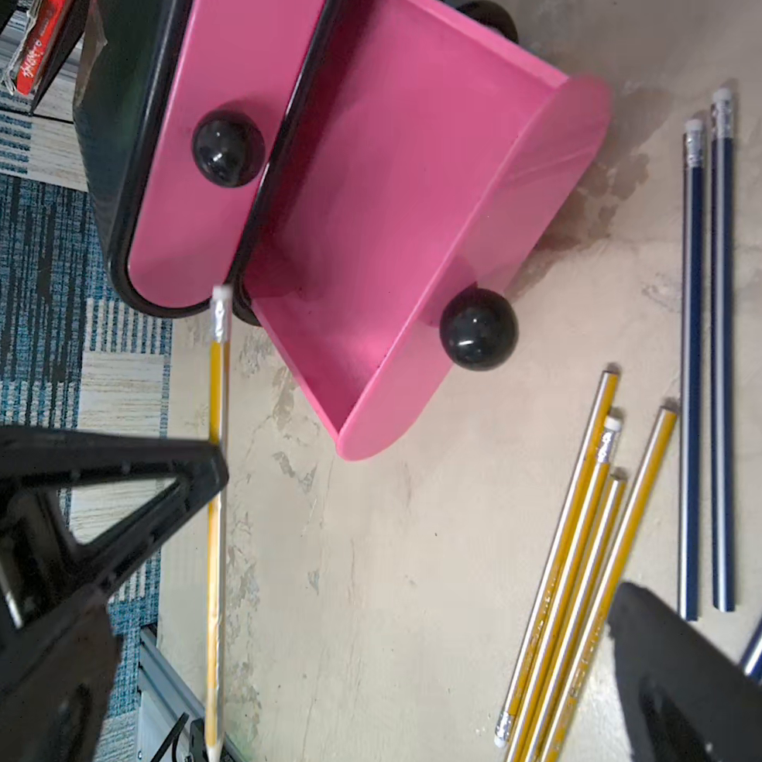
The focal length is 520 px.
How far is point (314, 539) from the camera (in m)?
0.428
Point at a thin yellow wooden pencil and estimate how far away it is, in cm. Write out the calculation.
Position in the image: (609, 375)
Opposite edges: (500, 747), (613, 369)
Size in pixels = √((613 - 500)² + (747 - 369)²) = 395 px
Real size ≈ 19.4 cm
Depth = focal length × real size / size in pixels = 520 × 19.4 / 395 = 25.5 cm
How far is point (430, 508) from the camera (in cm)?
32.9
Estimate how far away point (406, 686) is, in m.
0.333
